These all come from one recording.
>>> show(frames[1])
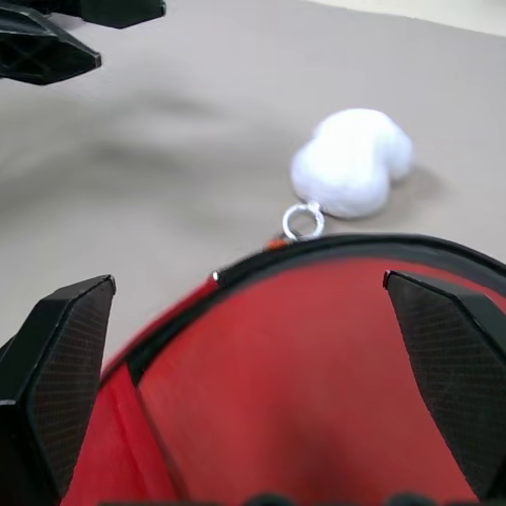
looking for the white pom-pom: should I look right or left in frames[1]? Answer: Right.
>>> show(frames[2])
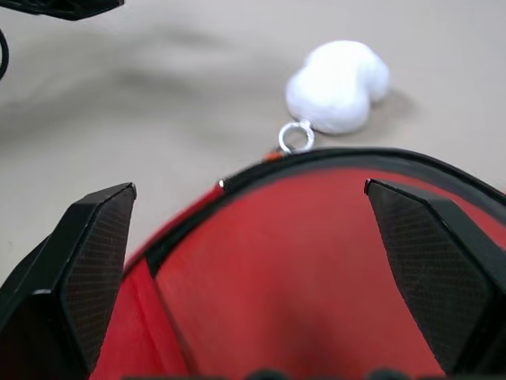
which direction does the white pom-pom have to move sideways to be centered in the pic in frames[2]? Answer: Left.
